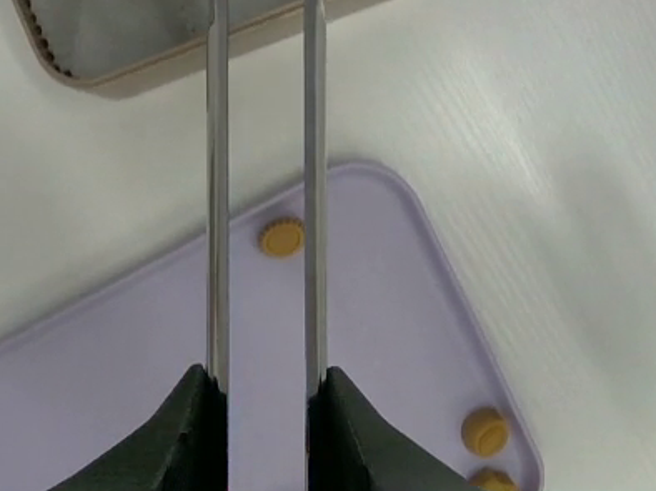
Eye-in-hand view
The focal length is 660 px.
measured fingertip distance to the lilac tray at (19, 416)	24.5 cm
